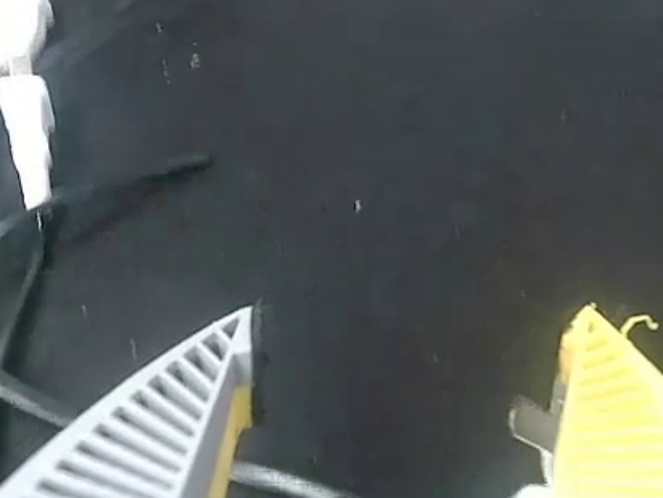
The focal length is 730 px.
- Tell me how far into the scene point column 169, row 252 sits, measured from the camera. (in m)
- The depth is 0.216 meters.
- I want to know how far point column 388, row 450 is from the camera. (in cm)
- It's about 19.0 centimeters away.
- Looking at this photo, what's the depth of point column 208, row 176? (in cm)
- Somewhere near 23.2 centimeters.
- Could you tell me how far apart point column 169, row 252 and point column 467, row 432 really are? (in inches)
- About 3.8 inches, straight-line.
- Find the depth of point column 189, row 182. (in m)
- About 0.230 meters from the camera.
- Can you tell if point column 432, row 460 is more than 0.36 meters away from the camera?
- no
